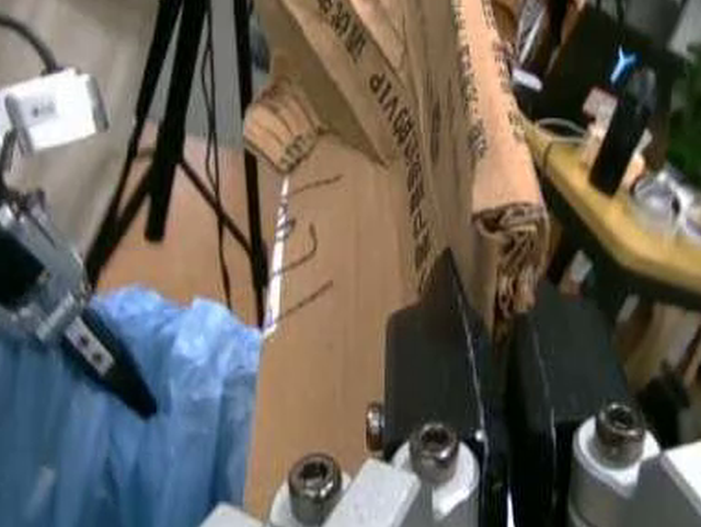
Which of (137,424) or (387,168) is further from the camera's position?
(137,424)

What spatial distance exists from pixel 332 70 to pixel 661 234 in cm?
122.7

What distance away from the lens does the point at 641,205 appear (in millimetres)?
1231

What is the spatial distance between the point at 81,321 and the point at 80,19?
1.758ft

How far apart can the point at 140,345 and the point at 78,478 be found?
6.4 cm

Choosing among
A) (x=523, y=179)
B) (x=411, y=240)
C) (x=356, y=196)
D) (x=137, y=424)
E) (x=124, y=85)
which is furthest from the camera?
(x=124, y=85)

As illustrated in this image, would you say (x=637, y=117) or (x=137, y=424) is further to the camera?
(x=637, y=117)

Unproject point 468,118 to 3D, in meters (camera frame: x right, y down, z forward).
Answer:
(0.025, -0.023, 0.127)

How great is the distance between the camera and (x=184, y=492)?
1.116ft

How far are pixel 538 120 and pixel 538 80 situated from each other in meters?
0.400

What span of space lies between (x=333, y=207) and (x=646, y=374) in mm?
2194

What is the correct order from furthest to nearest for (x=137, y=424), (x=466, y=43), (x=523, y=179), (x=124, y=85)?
(x=124, y=85) > (x=137, y=424) > (x=466, y=43) > (x=523, y=179)

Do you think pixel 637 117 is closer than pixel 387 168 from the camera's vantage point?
No

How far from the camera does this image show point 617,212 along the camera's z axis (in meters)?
1.232

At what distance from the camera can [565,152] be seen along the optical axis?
143.0cm

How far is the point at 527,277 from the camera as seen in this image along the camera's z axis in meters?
0.118

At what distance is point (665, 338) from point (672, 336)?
0.127 feet

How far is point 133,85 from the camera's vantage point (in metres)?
0.882

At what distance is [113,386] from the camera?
346 millimetres

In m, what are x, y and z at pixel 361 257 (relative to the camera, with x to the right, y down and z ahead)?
(0.004, -0.001, 0.179)

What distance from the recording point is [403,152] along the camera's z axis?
6.79 inches

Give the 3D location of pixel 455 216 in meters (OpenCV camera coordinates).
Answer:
(0.023, -0.008, 0.130)

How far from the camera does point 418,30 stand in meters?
0.167
